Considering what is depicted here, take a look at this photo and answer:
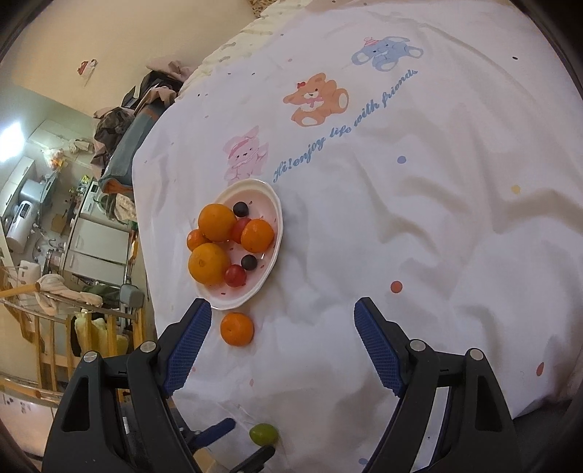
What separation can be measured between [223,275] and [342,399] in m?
0.227

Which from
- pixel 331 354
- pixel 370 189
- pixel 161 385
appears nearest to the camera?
pixel 161 385

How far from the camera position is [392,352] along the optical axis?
70mm

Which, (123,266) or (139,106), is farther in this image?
(123,266)

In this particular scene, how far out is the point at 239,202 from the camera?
1.131 feet

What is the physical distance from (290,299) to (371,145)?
20.4cm

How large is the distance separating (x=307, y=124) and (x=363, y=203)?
170 millimetres

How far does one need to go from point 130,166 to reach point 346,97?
0.619m

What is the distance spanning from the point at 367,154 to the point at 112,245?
9.415 feet

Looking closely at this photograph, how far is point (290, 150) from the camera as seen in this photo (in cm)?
31.6

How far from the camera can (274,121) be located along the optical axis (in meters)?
0.364

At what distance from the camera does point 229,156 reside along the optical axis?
42.1cm

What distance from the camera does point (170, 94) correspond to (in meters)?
0.771

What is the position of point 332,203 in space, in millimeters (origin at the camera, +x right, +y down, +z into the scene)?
(57, -44, 250)

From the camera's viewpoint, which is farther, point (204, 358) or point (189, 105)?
point (189, 105)

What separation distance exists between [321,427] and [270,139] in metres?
0.409

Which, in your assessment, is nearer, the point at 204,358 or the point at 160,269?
the point at 204,358

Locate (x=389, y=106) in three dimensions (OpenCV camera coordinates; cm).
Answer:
(13.6, -17.4, 22.4)

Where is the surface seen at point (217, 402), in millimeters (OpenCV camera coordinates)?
(-91, 226, 248)

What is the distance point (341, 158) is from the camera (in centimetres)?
25.7

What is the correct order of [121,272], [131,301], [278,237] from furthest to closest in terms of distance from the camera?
[121,272]
[131,301]
[278,237]

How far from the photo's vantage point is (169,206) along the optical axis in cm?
49.4

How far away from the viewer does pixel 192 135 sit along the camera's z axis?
0.552 m
